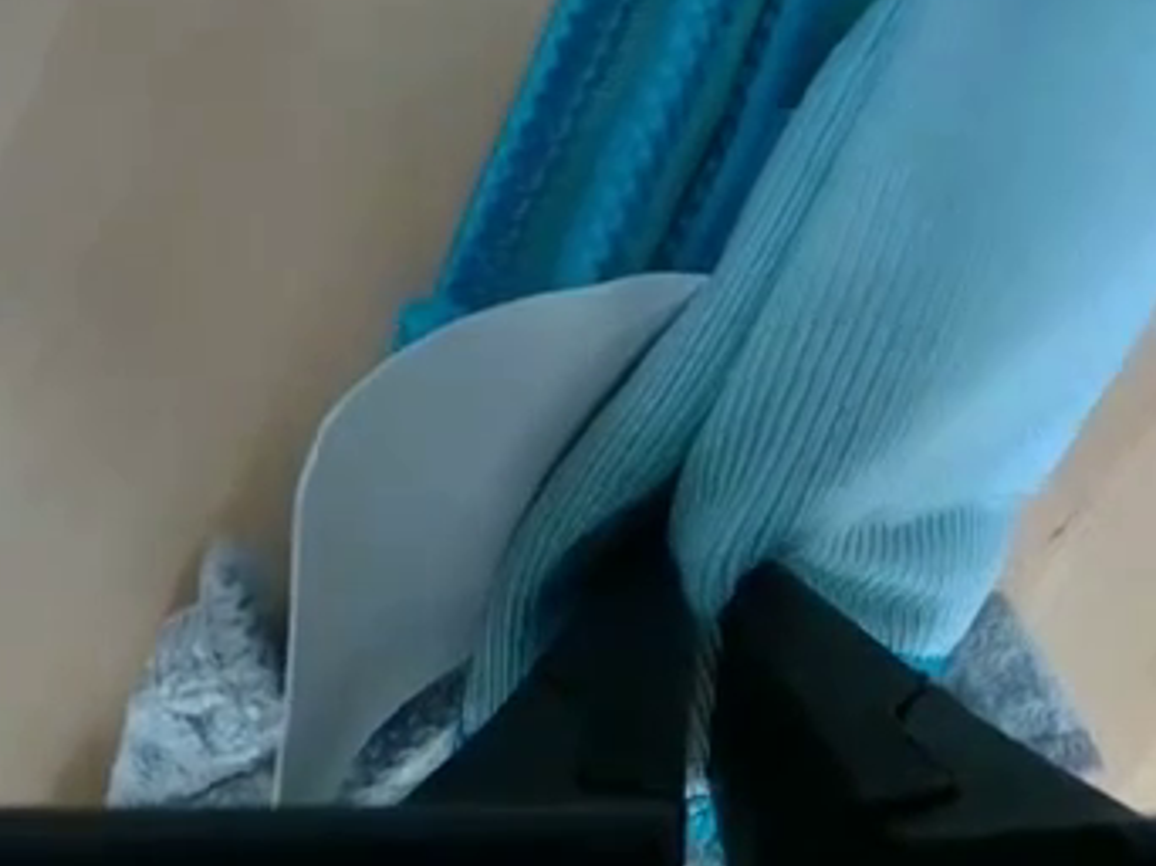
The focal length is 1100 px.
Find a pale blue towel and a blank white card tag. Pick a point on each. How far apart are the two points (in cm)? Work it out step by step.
Pale blue towel: at (1049, 89), depth: about 9.3 cm
Blank white card tag: at (447, 431), depth: about 9.4 cm
Offset in the image plane: about 5.9 cm
Depth offset = 9.4 - 9.3 = 0.1 cm
Straight-line distance = sqrt(offset in the image plane^2 + depth offset^2) = sqrt(5.9^2 + 0.1^2) = 5.9 cm
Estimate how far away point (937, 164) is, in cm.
9.1
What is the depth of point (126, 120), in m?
0.083
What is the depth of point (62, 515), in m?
0.093
